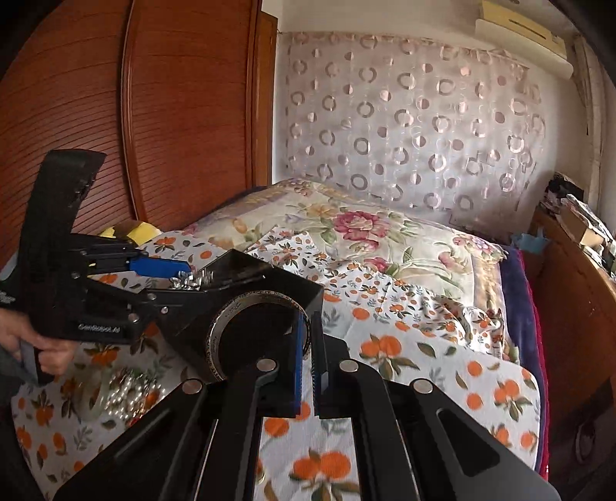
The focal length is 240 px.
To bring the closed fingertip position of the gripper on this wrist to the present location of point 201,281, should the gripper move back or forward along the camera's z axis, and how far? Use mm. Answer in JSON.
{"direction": "forward", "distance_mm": 76}

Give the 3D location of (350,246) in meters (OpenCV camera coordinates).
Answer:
(0.172, -0.053, 0.924)

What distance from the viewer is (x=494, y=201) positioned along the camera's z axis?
4.641ft

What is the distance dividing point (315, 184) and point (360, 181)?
0.734 m

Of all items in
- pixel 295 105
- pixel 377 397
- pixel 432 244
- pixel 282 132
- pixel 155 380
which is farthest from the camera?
pixel 282 132

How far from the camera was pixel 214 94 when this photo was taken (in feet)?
2.806

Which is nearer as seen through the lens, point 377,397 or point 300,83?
point 377,397

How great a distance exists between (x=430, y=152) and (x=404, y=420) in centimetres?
196.0

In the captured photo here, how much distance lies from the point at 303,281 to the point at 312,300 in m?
0.026

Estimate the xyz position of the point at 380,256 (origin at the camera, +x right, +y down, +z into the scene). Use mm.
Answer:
(277, -13, 870)

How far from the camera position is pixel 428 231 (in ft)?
3.439

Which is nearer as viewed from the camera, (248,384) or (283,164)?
(248,384)

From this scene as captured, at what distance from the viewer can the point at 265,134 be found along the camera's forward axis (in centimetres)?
198.6

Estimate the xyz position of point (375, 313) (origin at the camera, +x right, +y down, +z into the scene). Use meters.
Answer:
(0.083, 0.064, 0.274)

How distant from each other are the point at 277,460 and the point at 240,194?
1.279 m

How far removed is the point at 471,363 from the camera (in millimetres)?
202

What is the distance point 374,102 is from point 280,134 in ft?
3.144

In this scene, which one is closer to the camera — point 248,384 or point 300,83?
point 248,384

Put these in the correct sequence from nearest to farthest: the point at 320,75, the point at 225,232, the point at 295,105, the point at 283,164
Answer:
the point at 225,232
the point at 320,75
the point at 295,105
the point at 283,164

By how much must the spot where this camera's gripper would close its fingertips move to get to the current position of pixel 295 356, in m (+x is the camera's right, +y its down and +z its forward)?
(-0.005, 0.000, -0.045)

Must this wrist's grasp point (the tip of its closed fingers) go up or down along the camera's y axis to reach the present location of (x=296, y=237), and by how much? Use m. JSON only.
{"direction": "up", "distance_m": 0.119}

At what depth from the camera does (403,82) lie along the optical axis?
1.334 metres

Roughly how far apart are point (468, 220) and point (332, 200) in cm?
124.0

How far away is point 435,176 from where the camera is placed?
161.2cm

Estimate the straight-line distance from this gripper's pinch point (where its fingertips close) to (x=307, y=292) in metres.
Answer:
0.103

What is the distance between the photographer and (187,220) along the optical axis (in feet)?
3.293

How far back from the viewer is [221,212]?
961 mm
